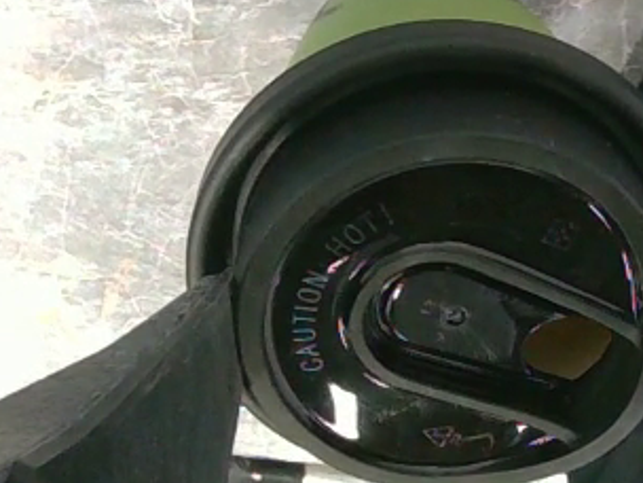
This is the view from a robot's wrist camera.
What is the depth value of the point at column 639, row 350? In inches, please.

around 5.5 inches

Depth to the point at column 474, row 193, please. In inches, please.

around 5.3 inches

Camera distance of the black lid near column 460, row 344? In inches, please.

around 5.9 inches

What's the distance from my viewpoint to the point at column 201, row 301? In inches, please.

around 5.2 inches

Figure out whether the point at column 394, row 299 or the point at column 115, row 327 is nearer the camera.

the point at column 394, row 299

What's the depth of the point at column 278, row 327 in this frame? In inches, please.

around 5.7 inches

